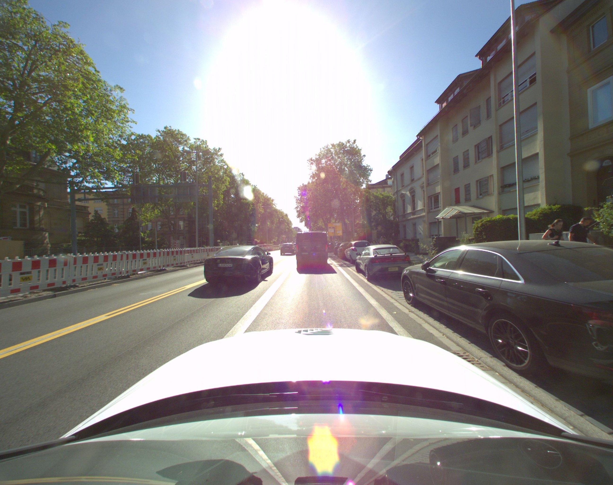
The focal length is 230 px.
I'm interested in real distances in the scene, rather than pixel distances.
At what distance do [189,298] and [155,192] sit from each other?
19.2m

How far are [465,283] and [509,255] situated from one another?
0.71 metres

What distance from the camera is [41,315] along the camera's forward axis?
5.02 metres

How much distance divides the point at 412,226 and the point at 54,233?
4465cm

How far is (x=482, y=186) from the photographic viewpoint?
17665 mm

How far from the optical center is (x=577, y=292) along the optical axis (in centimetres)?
214

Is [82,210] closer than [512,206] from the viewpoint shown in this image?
No

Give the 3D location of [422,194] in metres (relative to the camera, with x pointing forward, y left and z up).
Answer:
(27.92, -13.59, 5.60)

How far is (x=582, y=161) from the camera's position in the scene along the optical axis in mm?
11449

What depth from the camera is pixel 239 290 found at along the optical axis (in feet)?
24.3

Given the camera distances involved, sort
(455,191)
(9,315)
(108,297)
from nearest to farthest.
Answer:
(9,315), (108,297), (455,191)

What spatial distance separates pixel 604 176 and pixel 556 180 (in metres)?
1.58

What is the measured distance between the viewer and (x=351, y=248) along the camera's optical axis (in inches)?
611

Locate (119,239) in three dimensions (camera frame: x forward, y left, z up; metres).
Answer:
(32.87, 27.47, 0.28)

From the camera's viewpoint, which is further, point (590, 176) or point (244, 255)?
point (590, 176)

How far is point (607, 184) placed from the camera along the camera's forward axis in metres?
11.5

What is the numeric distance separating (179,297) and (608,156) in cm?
1910

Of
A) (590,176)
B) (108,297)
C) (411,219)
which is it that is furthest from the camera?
(411,219)

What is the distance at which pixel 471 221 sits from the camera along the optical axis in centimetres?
1947

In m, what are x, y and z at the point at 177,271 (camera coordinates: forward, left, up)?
(12.70, 7.39, -1.64)

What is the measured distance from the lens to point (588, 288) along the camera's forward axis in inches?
82.4

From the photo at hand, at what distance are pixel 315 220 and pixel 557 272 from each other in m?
51.6

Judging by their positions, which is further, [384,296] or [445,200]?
[445,200]
